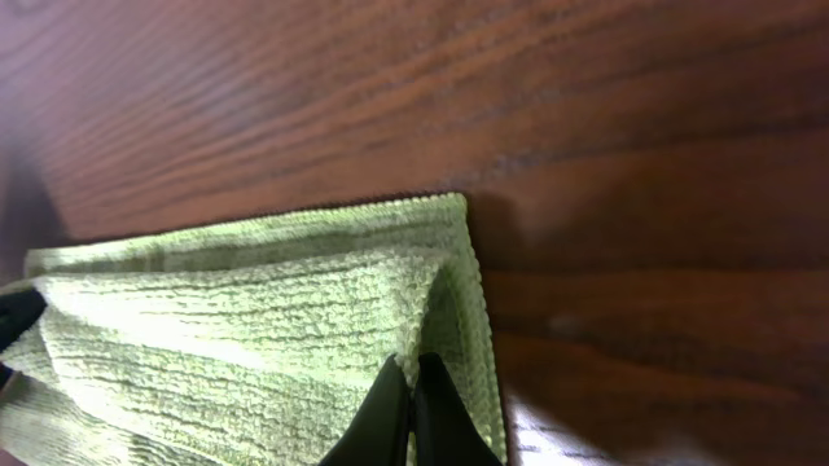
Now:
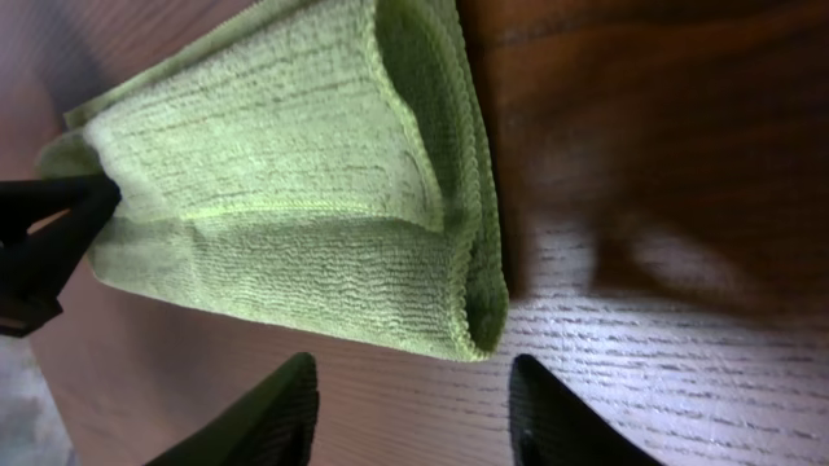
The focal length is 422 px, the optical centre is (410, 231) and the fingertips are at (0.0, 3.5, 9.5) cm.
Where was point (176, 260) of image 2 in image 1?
[105, 457]
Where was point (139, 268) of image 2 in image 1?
[58, 447]
